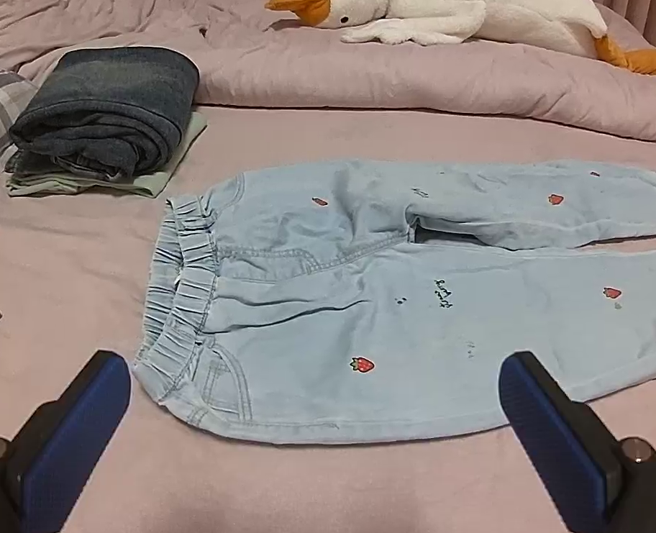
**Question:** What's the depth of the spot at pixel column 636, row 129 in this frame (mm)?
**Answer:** Its depth is about 602 millimeters.

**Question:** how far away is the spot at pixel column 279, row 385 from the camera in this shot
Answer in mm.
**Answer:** Close to 312 millimeters.

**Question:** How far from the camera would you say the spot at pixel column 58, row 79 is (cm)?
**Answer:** About 45.6 centimeters from the camera.

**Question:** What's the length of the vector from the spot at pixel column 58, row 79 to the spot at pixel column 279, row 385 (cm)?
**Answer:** Best guess: 47.0 centimeters.

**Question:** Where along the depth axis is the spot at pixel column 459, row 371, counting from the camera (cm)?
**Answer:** I'd say 32.1 centimeters.

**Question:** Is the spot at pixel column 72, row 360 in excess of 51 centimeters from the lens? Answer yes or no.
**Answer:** no

